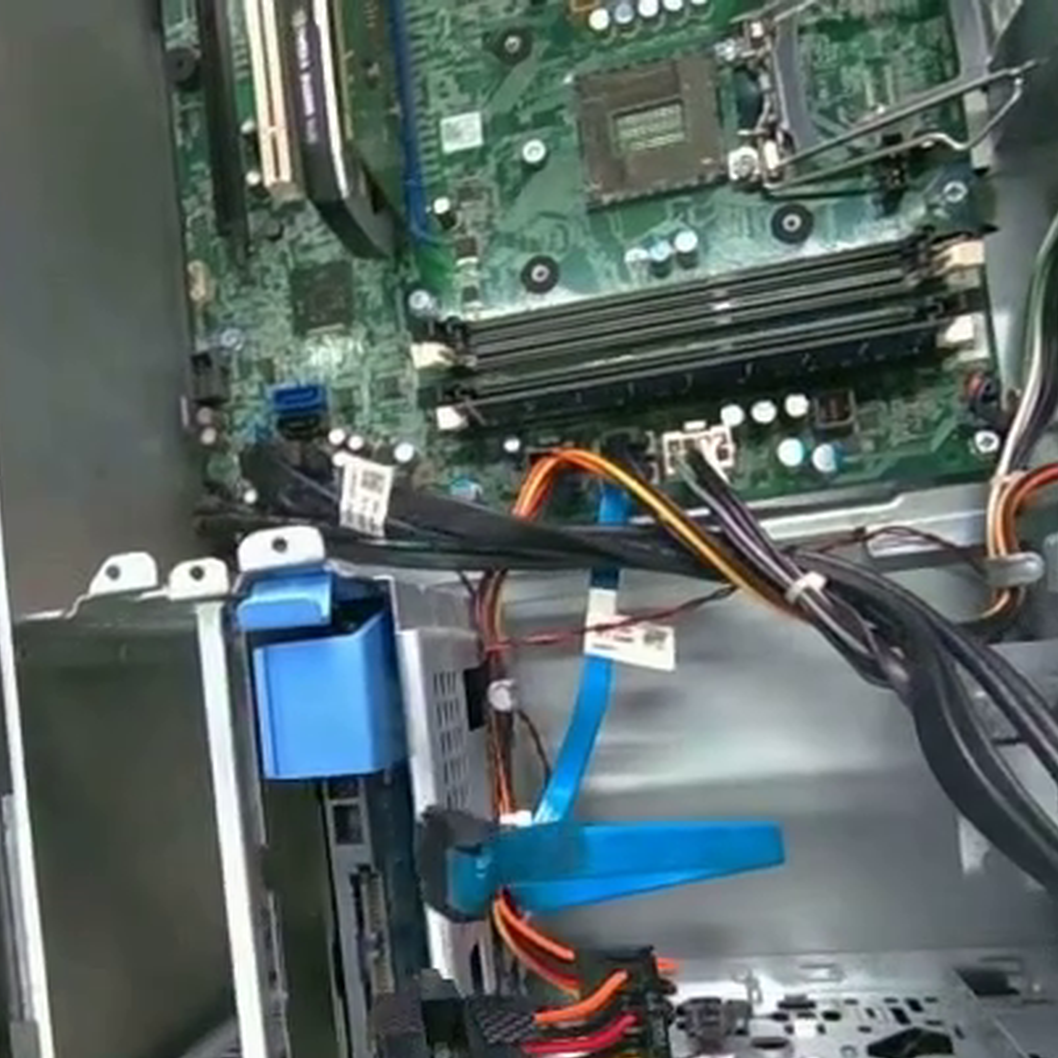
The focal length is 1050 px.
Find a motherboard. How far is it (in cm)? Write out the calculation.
Pixel: (498, 235)
Opposite edges: (188, 251), (982, 251)
Span in pixels = 982 - 188 = 794 px
Physical span ≈ 24.5 cm
Distance = focal length · physical span / span in pixels = 1050 · 24.5 / 794 = 32.4 cm
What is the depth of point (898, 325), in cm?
29.0
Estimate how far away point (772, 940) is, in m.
0.33
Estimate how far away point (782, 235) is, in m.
0.31
